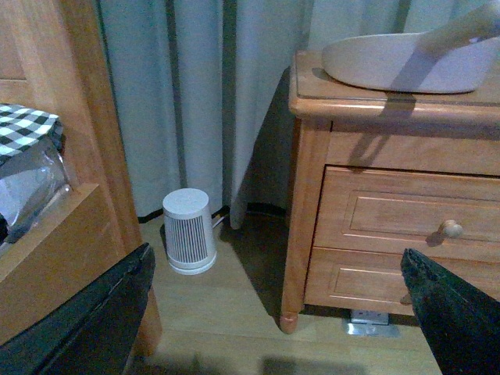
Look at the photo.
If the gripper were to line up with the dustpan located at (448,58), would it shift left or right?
Right
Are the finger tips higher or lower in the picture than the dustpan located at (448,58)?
Lower
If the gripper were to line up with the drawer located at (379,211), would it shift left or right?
Right
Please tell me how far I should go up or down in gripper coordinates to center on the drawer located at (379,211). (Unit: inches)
Down 7.2 inches
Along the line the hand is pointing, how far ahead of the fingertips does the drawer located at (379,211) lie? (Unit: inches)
11.8 inches
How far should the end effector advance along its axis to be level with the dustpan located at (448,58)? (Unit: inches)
12.3 inches
